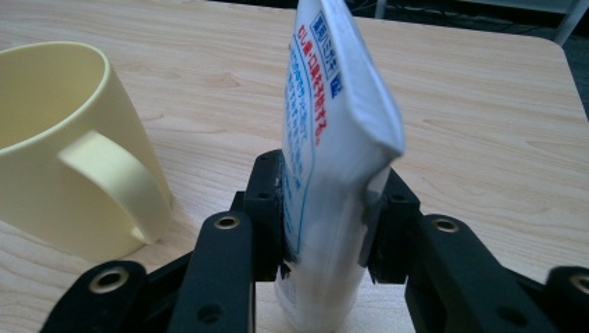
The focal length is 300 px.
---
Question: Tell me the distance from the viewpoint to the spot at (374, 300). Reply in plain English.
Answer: Relative to the camera, the spot at (374, 300) sits at a depth of 162 mm.

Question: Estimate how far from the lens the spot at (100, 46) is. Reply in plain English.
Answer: Along the camera's viewing axis, the spot at (100, 46) is 361 mm out.

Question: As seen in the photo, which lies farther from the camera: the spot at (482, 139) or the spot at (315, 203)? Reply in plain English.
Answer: Seen from the camera, of the spot at (482, 139) and the spot at (315, 203) the further one is the spot at (482, 139).

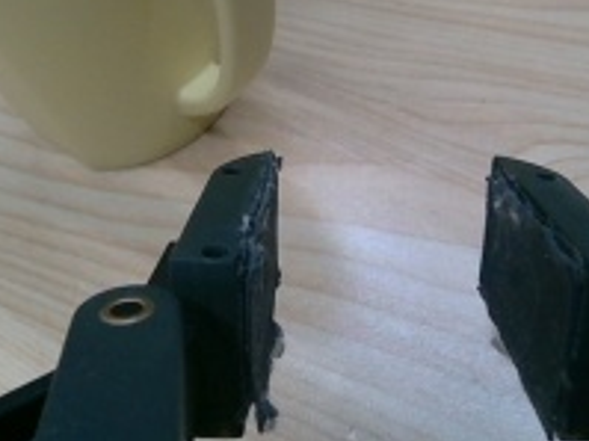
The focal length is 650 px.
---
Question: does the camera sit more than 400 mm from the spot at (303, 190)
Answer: No

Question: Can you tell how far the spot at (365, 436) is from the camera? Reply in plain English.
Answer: The camera's distance to the spot at (365, 436) comes out to 143 mm.

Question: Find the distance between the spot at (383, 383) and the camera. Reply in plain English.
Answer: The spot at (383, 383) sits 149 mm from the camera.

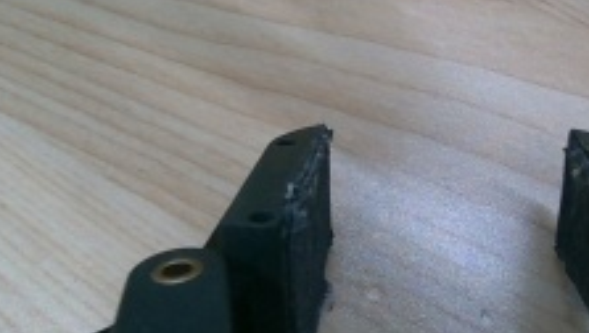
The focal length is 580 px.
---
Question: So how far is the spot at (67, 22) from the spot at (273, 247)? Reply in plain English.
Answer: The straight-line distance between the spot at (67, 22) and the spot at (273, 247) is 102 mm.

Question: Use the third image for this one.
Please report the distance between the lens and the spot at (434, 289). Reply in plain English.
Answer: Measured from the camera, the spot at (434, 289) is 103 mm away.

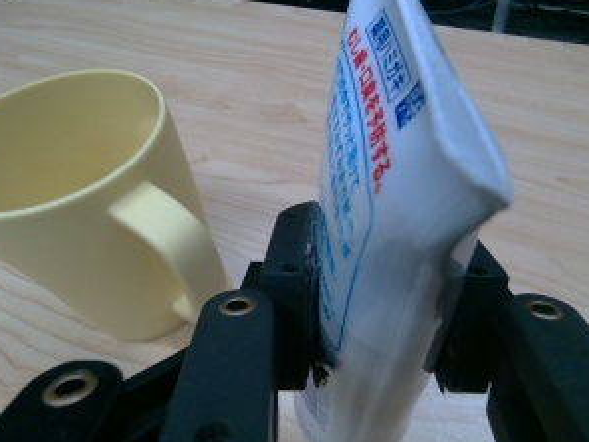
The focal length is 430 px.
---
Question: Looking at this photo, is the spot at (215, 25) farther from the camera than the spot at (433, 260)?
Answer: Yes

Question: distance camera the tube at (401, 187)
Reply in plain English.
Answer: The picture puts the tube at (401, 187) at a depth of 59 mm.

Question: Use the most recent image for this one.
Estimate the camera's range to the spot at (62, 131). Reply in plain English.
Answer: The spot at (62, 131) appears at a camera distance of 205 mm.

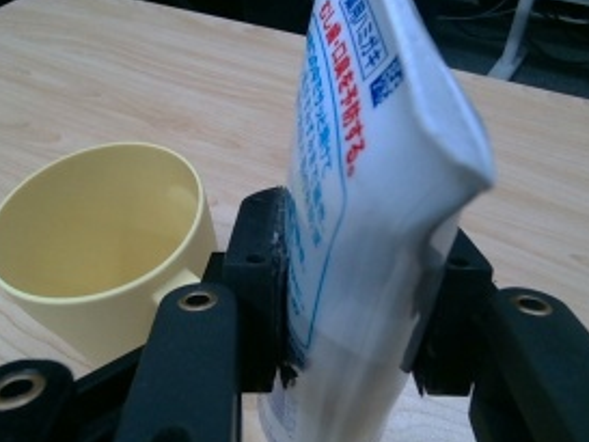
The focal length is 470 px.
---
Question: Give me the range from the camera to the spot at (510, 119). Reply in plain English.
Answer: The camera is separated from the spot at (510, 119) by 366 mm.

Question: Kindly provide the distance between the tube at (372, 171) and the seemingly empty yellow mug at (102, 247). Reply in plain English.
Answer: The tube at (372, 171) and the seemingly empty yellow mug at (102, 247) are 210 mm apart.

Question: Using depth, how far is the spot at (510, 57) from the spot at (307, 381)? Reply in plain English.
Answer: Measured point to point, the spot at (510, 57) and the spot at (307, 381) are 1642 mm apart.

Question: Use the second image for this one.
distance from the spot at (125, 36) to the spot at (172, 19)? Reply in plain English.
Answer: The distance of the spot at (125, 36) from the spot at (172, 19) is about 13 mm.

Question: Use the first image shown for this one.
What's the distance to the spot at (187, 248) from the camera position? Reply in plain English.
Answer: Looking through the camera, the spot at (187, 248) is about 187 mm away.

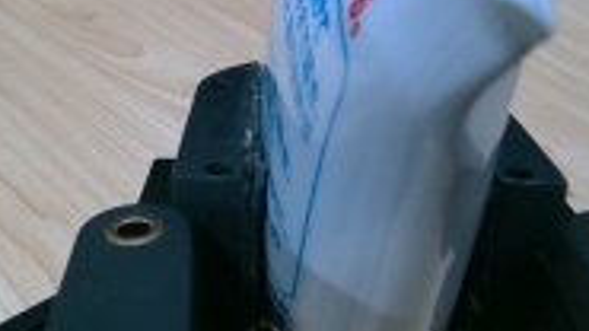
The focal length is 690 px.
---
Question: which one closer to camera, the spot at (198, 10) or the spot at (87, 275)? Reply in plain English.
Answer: In the comparison between the spot at (198, 10) and the spot at (87, 275), the closer to the camera is the spot at (87, 275).

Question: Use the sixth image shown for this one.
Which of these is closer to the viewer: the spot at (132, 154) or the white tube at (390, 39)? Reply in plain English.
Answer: Between the spot at (132, 154) and the white tube at (390, 39), the one more in the foreground is the white tube at (390, 39).

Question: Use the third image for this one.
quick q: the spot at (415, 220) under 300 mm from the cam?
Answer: Yes

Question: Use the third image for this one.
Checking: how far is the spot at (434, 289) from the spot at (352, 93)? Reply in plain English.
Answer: The segment joining the spot at (434, 289) and the spot at (352, 93) has a length of 47 mm.

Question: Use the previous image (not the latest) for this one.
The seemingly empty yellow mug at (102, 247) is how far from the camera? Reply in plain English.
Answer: Looking through the camera, the seemingly empty yellow mug at (102, 247) is about 239 mm away.

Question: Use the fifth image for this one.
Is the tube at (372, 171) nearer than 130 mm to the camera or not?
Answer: Yes

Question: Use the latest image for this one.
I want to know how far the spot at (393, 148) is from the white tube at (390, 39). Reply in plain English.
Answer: As the crow flies, the spot at (393, 148) to the white tube at (390, 39) is 10 mm.

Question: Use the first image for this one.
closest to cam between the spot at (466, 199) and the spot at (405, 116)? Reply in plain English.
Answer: Of the two, the spot at (466, 199) and the spot at (405, 116), the one nearest the camera is the spot at (466, 199).

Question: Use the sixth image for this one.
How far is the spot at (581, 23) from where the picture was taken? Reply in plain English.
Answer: Relative to the camera, the spot at (581, 23) sits at a depth of 362 mm.

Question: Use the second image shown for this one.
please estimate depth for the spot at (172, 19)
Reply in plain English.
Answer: The spot at (172, 19) appears at a camera distance of 164 mm.

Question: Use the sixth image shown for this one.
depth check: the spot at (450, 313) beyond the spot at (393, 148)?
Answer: Yes

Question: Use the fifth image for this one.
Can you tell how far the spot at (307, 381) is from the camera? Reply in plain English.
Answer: The depth at the spot at (307, 381) is 83 mm.

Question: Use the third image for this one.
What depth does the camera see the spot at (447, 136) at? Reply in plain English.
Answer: From where the picture was taken, the spot at (447, 136) is about 118 mm away.

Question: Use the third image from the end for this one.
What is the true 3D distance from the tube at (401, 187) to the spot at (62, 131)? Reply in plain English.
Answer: Between the tube at (401, 187) and the spot at (62, 131), the distance is 192 mm.

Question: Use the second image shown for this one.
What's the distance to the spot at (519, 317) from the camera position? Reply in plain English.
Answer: The distance from the camera to the spot at (519, 317) is 91 mm.

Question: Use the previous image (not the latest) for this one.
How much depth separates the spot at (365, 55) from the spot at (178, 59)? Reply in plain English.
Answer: Measured from the camera, the spot at (178, 59) sits behind the spot at (365, 55) by 398 mm.

